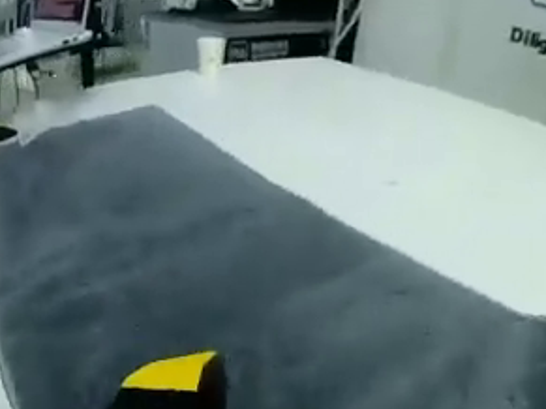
the surface at x=537, y=289 depth from viewpoint: 30 centimetres
d(the surface at x=537, y=289, the surface at x=531, y=181): 27 centimetres
the surface at x=531, y=136 camera depth: 70 centimetres
